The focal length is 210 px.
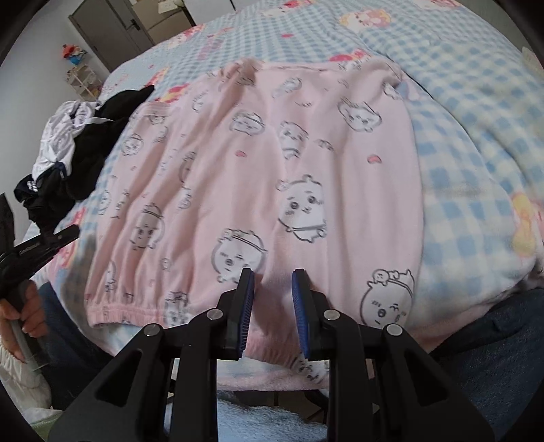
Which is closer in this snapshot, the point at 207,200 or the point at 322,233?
the point at 322,233

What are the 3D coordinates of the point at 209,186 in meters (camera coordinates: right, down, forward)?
(-0.052, -0.035, 0.178)

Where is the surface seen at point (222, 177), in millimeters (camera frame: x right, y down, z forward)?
(-39, -43, 178)

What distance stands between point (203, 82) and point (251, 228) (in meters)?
0.29

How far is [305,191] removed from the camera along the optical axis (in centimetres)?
13.6

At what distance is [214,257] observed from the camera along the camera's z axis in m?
0.15

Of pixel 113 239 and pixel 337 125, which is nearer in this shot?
pixel 337 125

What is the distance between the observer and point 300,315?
0.08 m

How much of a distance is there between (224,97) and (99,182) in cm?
26.4

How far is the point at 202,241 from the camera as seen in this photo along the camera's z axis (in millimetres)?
158

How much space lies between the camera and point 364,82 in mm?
170

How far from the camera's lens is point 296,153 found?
15.9 cm

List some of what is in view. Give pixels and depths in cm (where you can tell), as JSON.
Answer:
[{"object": "blue check blanket", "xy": [459, 153]}, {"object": "pink garment", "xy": [272, 153], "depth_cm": 17.2}]

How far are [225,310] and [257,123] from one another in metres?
0.18

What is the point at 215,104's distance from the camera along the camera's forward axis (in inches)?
9.35

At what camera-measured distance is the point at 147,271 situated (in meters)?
0.16

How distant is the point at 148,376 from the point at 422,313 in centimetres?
14.1

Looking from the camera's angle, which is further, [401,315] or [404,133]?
[404,133]
